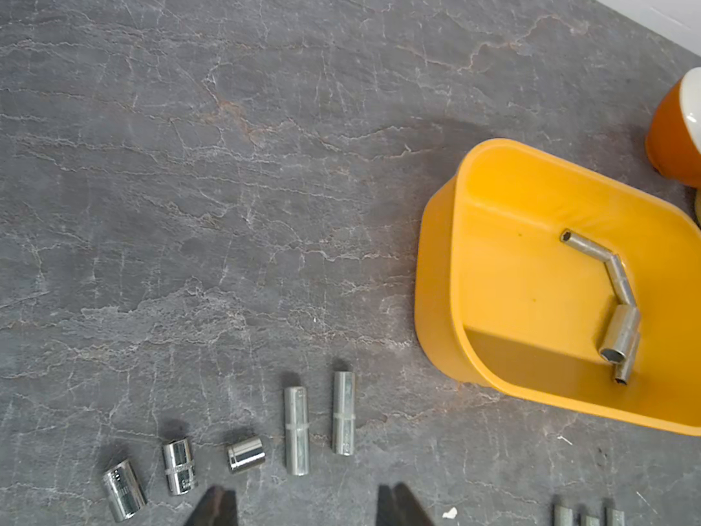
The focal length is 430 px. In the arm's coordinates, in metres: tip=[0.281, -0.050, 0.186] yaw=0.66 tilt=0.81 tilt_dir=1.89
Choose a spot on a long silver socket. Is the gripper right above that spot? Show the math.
Long silver socket: at (345, 383)
Spot straight below the gripper: (206, 433)
Offset right in the image ≈ 0.086 m
Offset up in the image ≈ 0.027 m
Image right, in the arm's axes = (cos(yaw), sin(yaw)) = (cos(0.66), sin(0.66)) = (0.790, 0.613)
Image up, in the arm's axes = (-sin(yaw), cos(yaw)) = (-0.613, 0.790)
Move = offset right * image right + offset up * image up = 0.086 * (0.790, 0.613) + 0.027 * (-0.613, 0.790) = (0.051, 0.074) m
New position = tip + move = (0.281, -0.050) + (0.051, 0.074) = (0.332, 0.024) m
Length of the move = sqrt(0.051^2 + 0.074^2) = 0.090 m
Lined up (within 0.02 m)? 0.090 >= 0.02, so no
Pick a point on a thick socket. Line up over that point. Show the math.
Thick socket: at (125, 499)
Spot straight below the gripper: (206, 433)
Offset right in the image ≈ -0.043 m
Offset up in the image ≈ -0.029 m
Image right, in the arm's axes = (cos(yaw), sin(yaw)) = (cos(0.66), sin(0.66)) = (0.790, 0.613)
Image up, in the arm's axes = (-sin(yaw), cos(yaw)) = (-0.613, 0.790)
Move = offset right * image right + offset up * image up = -0.043 * (0.790, 0.613) + (-0.029) * (-0.613, 0.790) = (-0.016, -0.049) m
New position = tip + move = (0.281, -0.050) + (-0.016, -0.049) = (0.265, -0.099) m
Length of the move = sqrt((-0.016)^2 + (-0.049)^2) = 0.052 m
Already lined up (within 0.02 m)? 0.052 >= 0.02, so no
